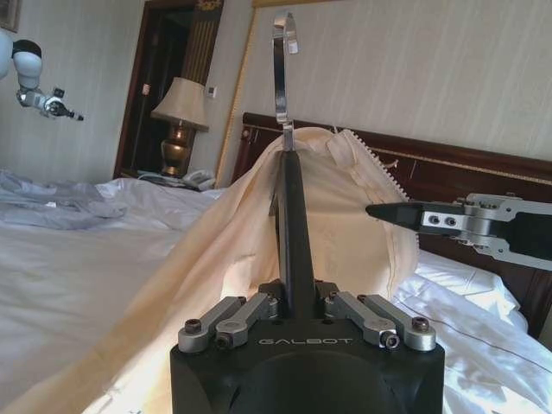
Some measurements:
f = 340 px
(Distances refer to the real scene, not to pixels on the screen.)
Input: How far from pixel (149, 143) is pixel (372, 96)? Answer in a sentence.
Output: From pixel (372, 96) to pixel (149, 143) it is 2.54 m.
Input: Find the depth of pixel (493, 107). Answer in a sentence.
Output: Pixel (493, 107) lies at roughly 1.59 m from the camera.
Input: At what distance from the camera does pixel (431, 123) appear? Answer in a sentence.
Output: From the lens, pixel (431, 123) is about 1.75 m away.
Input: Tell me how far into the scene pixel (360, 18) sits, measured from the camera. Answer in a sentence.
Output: Pixel (360, 18) appears at a camera distance of 2.00 m.
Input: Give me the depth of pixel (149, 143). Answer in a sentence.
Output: The image puts pixel (149, 143) at a depth of 3.62 m.
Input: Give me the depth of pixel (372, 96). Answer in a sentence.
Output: The estimated depth of pixel (372, 96) from the camera is 1.94 m.
